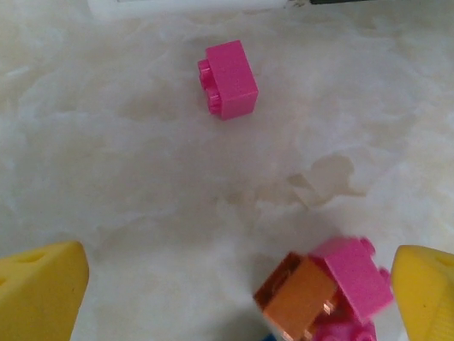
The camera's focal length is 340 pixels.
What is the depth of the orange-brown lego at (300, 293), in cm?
14.6
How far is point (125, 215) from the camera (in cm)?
18.1
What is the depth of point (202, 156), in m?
0.192
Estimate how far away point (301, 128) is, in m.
0.201
